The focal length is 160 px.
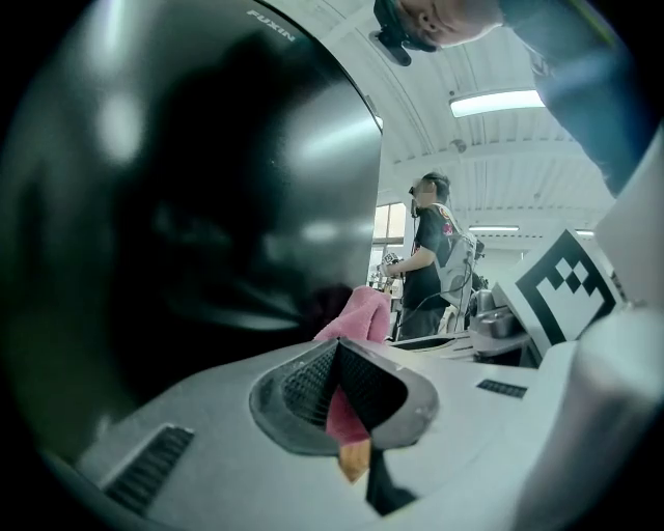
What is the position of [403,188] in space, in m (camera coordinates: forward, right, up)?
(2.587, 1.238, 1.350)

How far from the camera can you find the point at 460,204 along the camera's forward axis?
284.5 cm

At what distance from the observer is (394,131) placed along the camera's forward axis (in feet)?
5.392

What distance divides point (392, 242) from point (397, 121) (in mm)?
4870

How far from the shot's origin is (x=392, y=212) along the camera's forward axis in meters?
6.234

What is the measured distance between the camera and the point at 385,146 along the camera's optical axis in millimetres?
1949

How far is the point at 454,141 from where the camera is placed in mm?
1181

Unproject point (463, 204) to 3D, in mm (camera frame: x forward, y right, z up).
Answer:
(2806, 2842, 1272)

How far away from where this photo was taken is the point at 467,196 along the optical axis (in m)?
2.494

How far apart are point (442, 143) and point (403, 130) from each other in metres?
0.594

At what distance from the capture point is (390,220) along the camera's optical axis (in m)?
6.256

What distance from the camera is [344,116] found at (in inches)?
5.86

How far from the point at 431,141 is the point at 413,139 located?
24.8 centimetres

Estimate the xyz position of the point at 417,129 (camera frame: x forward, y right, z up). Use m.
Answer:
(1.505, 1.049, 1.698)

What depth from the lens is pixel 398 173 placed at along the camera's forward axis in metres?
2.246
